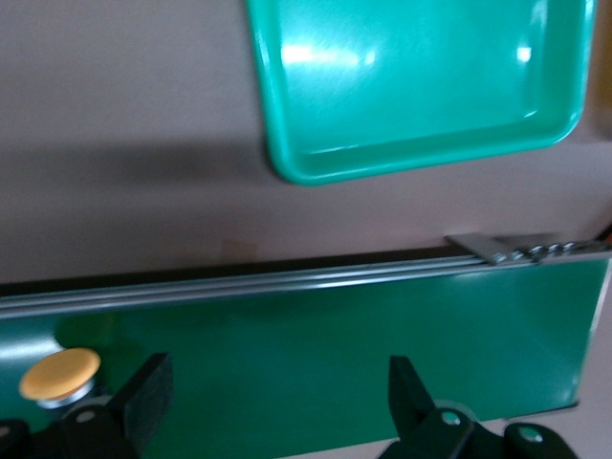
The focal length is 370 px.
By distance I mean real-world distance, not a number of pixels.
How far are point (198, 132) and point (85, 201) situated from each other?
100 millimetres

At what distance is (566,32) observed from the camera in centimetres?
28.3

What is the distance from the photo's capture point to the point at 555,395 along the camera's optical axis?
33.2 cm

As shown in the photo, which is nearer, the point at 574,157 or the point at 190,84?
the point at 190,84

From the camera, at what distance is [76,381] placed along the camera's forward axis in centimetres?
22.2

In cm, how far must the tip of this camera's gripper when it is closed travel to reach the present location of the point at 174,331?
11.3

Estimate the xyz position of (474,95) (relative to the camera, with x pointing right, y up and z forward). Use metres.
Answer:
(0.135, 0.111, 0.299)

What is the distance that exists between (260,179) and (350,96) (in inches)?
3.71

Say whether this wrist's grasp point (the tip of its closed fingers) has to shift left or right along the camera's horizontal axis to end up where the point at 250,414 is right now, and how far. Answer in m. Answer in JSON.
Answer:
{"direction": "left", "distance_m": 0.033}

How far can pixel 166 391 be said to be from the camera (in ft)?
0.474

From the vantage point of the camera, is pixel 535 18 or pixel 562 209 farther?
pixel 562 209

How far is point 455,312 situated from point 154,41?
29.1 cm

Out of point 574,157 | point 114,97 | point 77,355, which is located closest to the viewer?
point 77,355

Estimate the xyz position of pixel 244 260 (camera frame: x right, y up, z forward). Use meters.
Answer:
(-0.054, -0.025, 0.311)

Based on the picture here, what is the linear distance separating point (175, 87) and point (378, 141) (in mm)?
157

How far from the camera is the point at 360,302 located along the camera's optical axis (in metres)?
0.263

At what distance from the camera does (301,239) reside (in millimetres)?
314

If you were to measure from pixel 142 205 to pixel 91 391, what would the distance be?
0.132 meters

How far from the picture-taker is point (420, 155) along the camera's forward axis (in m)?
0.290

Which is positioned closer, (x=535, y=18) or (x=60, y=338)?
(x=60, y=338)

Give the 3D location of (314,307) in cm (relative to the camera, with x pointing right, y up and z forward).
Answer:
(0.4, -5.3, 25.8)

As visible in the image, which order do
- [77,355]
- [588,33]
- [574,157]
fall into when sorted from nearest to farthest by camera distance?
1. [77,355]
2. [588,33]
3. [574,157]

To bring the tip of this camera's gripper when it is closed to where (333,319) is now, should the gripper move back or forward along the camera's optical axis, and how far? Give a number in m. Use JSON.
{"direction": "forward", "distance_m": 0.100}

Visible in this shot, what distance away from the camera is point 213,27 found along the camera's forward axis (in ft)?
0.829

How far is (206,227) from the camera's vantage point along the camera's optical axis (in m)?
0.297

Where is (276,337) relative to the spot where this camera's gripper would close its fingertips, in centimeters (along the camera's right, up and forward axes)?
(-1.1, -1.5, 9.6)

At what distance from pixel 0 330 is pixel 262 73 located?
0.231 meters
